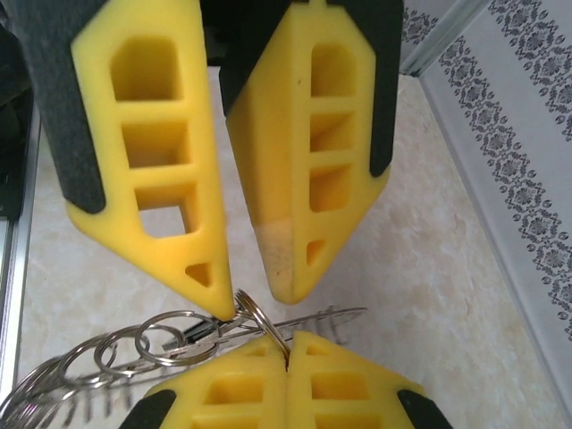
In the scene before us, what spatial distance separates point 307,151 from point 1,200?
1.352 feet

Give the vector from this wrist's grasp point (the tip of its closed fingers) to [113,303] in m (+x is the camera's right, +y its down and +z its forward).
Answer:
(-0.180, 0.053, 0.271)

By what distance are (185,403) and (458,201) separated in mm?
701

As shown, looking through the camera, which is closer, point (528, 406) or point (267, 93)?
point (267, 93)

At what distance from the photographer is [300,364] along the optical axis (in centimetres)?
7.3

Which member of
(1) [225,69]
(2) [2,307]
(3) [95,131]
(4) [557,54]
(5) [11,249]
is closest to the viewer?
(3) [95,131]

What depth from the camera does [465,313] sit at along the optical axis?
552 millimetres

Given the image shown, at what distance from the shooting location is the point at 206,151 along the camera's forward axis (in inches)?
2.53

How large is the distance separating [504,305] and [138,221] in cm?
68.2

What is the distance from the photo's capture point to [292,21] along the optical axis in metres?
0.07

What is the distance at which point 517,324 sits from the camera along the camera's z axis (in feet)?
1.93

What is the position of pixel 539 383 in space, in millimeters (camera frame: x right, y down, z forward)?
(400, 262, 550)

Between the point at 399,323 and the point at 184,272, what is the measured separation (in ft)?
1.58

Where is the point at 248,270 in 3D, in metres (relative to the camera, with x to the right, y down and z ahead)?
(-0.047, 0.065, 0.440)

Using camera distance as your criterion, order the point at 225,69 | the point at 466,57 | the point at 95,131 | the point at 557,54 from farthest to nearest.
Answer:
the point at 466,57 > the point at 557,54 > the point at 225,69 > the point at 95,131

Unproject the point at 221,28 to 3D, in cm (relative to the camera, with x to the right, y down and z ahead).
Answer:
(-1.9, -5.4, 10.0)

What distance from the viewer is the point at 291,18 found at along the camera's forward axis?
6.4cm

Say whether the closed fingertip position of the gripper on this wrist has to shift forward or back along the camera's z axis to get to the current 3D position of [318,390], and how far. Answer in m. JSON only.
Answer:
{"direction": "back", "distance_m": 0.022}

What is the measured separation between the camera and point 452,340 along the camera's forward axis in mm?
520

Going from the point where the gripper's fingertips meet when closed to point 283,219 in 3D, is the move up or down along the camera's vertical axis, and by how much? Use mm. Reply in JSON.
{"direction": "up", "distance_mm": 35}

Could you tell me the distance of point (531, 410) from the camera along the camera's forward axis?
0.52m

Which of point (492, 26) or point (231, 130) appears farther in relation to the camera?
point (492, 26)

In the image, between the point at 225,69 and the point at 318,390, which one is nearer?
the point at 318,390

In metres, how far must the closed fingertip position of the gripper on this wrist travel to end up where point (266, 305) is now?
0.34

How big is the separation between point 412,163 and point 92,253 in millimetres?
548

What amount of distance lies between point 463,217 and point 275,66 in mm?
667

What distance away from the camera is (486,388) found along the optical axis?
19.95 inches
